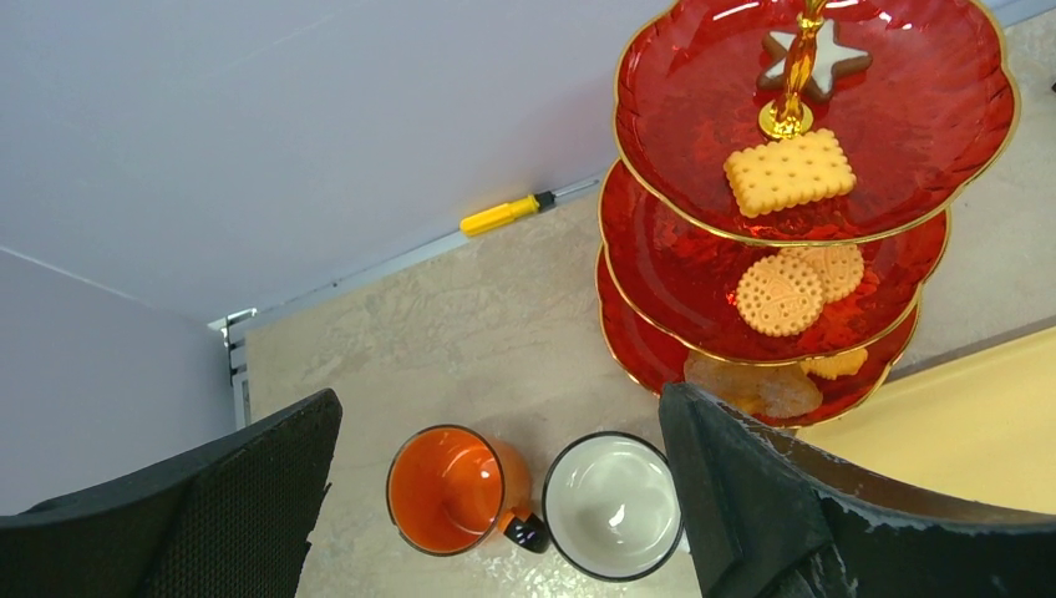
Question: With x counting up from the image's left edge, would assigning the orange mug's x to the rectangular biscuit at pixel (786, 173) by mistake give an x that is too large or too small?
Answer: too small

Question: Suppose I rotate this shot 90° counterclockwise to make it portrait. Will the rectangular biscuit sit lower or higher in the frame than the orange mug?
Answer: higher

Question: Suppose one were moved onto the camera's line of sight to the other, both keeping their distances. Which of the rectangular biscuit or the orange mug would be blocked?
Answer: the orange mug

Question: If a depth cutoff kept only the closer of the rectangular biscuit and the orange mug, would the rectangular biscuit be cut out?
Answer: no

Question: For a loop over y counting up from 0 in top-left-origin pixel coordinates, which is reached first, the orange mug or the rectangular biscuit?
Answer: the rectangular biscuit

